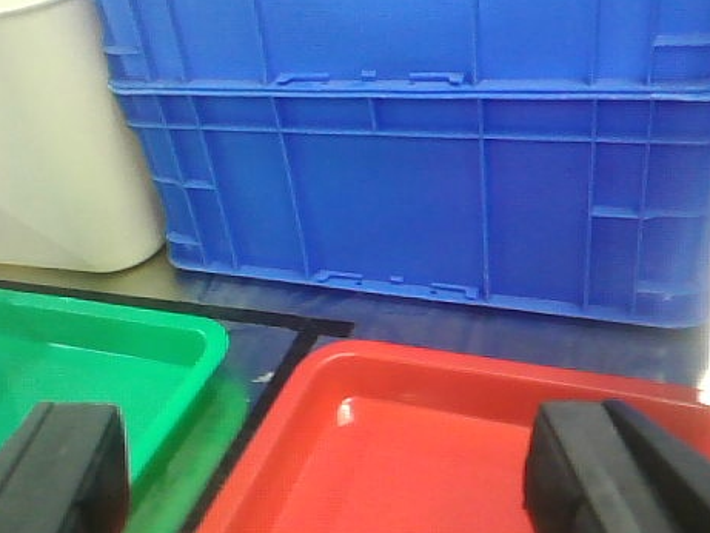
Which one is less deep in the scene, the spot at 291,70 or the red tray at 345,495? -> the red tray at 345,495
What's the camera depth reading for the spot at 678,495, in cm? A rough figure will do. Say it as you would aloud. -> nine centimetres
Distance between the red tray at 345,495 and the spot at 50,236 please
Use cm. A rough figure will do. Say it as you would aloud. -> thirty-six centimetres
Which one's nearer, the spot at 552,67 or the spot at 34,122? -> the spot at 552,67
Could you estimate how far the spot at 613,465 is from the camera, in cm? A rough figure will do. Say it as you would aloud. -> ten centimetres
